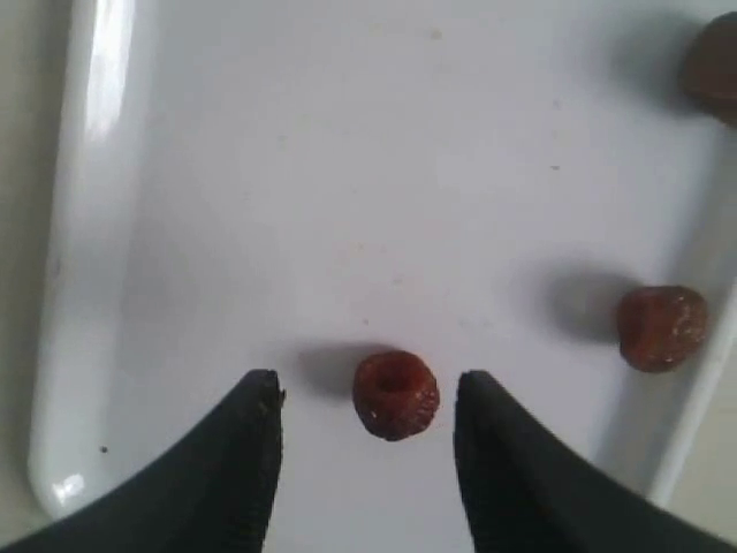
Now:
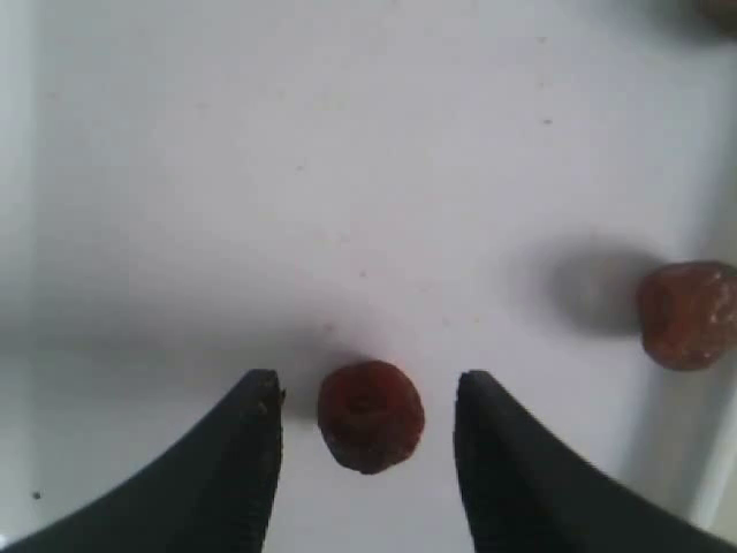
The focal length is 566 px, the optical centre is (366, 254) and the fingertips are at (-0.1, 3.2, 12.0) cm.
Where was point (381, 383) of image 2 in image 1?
[405, 369]
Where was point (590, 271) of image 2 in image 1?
[579, 288]
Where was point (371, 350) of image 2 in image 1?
[398, 342]
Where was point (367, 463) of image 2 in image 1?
[391, 433]
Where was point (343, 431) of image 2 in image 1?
[375, 404]
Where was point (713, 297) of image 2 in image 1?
[676, 315]
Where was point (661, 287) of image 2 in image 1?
[636, 305]
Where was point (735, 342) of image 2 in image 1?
[692, 351]
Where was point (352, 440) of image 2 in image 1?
[380, 413]
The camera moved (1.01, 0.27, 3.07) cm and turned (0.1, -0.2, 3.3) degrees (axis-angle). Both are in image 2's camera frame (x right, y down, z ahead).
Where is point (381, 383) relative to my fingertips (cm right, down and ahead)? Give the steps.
Match in image 1: (405, 369)
Lens distortion: small
Without the rotation = (405, 369) rotated by (-0.1, 0.2, -3.3) degrees = (414, 368)
Disparity in x = 414 − 381 = 33 px
Pixels from centre = 414 − 366 = 48 px
Depth = (focal length × move right − pixels from centre × move ahead) / disparity = (566 × 1.01 − 48 × 3.07) / 33 = (571.66 − 147.36) / 33 = 424.3 / 33 = 12.9 cm
Right of the camera = (x − centre x) × depth / focal length = (381 − 366) × 12.9 / 566 = 0.3 cm
Down from the camera = (y − centre y) × depth / focal length = (383 − 254) × 12.9 / 566 = 2.9 cm
Offset = (right, down, depth) − fingertips = (0.3, 2.9, 12.9) − (-0.1, 3.2, 12.0) = (0.4, -0.3, 0.9) cm
Would the fingertips close on that exact spot? maybe
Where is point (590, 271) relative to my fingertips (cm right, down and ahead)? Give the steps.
Match in image 1: (579, 288)
Lens distortion: small
Without the rotation = (579, 288) rotated by (-0.1, 0.2, -3.3) degrees = (583, 277)
Disparity in x = 583 − 590 = -7 px, too small to triangulate
Depth by eye ≈ 13.3 cm
Right of the camera = (x − centre x) × depth / focal length = (590 − 366) × 13.3 / 566 = 5.3 cm
Down from the camera = (y − centre y) × depth / focal length = (271 − 254) × 13.3 / 566 = 0.4 cm
Offset = (right, down, depth) − fingertips = (5.3, 0.4, 13.3) − (-0.1, 3.2, 12.0) = (5.4, -2.8, 1.3) cm
Would the fingertips close on that exact spot? no
